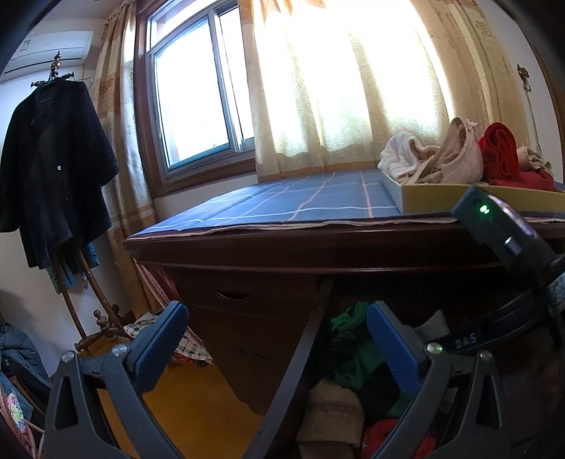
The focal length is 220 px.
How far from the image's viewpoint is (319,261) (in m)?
0.23

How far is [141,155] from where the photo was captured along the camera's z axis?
108.5 cm

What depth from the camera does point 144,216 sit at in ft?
3.67

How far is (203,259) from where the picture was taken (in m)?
0.29

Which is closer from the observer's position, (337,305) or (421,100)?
(337,305)

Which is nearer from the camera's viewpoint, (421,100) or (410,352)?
(410,352)

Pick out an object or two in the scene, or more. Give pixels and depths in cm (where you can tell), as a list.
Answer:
- window (190, 99)
- coat rack (88, 273)
- tray (441, 197): 16.2 cm
- cloth (300, 197)
- dresser (317, 243): 21.4 cm

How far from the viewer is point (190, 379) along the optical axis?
32.53 inches

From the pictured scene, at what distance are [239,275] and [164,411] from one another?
34.52 inches

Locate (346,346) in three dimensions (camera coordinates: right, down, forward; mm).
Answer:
(62, 93, 169)

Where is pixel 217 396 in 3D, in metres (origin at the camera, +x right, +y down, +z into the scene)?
(-0.254, 0.665, 0.732)

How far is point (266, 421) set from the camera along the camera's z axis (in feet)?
0.33

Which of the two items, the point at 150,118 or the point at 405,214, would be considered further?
the point at 150,118

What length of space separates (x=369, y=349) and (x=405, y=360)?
0.11 meters

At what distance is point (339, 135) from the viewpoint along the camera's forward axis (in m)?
0.66

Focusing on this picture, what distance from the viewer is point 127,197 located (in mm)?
1053

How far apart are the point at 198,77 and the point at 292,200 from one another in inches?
42.00

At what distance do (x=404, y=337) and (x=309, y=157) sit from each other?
0.74 meters
